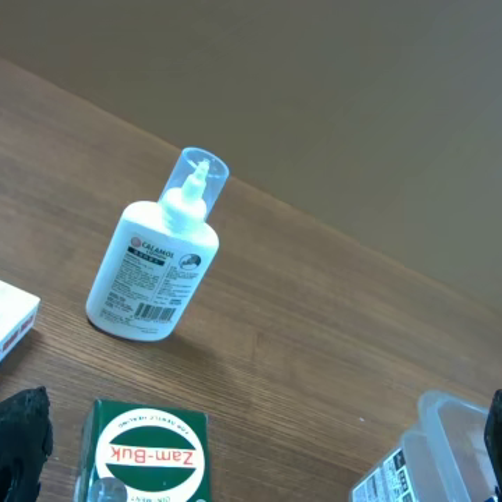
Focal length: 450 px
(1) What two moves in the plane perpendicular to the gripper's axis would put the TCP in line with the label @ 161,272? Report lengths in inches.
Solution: Move the gripper 2.7 inches left and 2.5 inches down.
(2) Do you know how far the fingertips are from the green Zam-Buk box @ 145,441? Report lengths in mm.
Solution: 168 millimeters away.
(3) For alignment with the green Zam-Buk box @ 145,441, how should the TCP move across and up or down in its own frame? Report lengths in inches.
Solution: You'd move 2.6 inches left and 4.7 inches down.
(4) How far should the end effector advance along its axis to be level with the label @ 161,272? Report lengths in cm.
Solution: The label @ 161,272 is 17.6 centimeters ahead.
